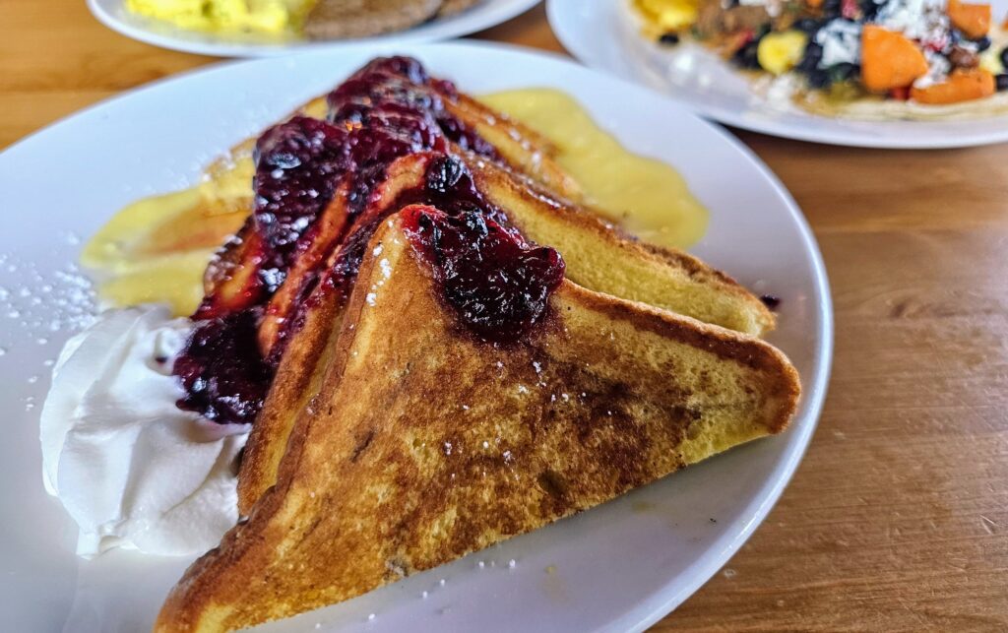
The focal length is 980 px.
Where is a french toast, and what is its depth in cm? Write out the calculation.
Position in the image: (352, 208)
Edges: (208, 292), (731, 281)
Size in pixels = sqrt((731 - 208)**2 + (292 - 281)**2) = 523 px
Physical size ~ 13.8 cm
Distance from the camera = focal length * physical size / size in pixels = 980 * 13.8 / 523 = 25.9 cm
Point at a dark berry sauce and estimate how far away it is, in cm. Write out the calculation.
Position in the image: (294, 209)
Edges: (182, 409), (424, 73)
Size in pixels = sqrt((424 - 182)**2 + (409 - 73)**2) = 414 px
Physical size ~ 11.5 cm
Distance from the camera = focal length * physical size / size in pixels = 980 * 11.5 / 414 = 27.2 cm
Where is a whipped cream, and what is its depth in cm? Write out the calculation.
Position in the image: (135, 441)
Edges: (96, 321), (173, 554)
Size in pixels = sqrt((173 - 96)**2 + (554 - 321)**2) = 245 px
Physical size ~ 5.9 cm
Distance from the camera = focal length * physical size / size in pixels = 980 * 5.9 / 245 = 23.6 cm
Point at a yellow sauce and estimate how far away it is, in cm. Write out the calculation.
Position in the image: (221, 205)
Edges: (81, 255), (665, 164)
Size in pixels = sqrt((665 - 81)**2 + (255 - 164)**2) = 591 px
Physical size ~ 19.3 cm
Distance from the camera = focal length * physical size / size in pixels = 980 * 19.3 / 591 = 32.0 cm
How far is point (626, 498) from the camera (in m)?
0.227
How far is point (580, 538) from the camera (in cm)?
22.1
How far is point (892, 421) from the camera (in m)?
0.259
